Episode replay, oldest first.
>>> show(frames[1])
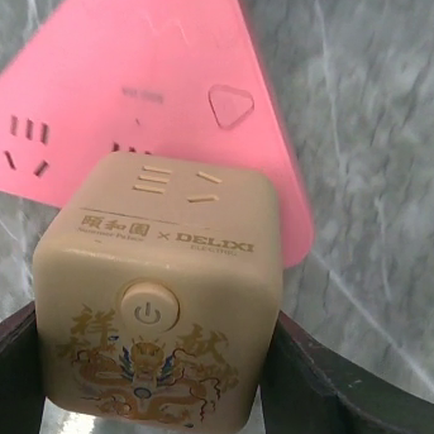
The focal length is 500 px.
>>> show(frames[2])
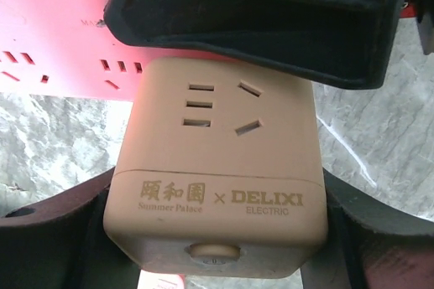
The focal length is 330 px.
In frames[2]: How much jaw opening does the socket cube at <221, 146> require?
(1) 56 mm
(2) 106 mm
(1) 56 mm
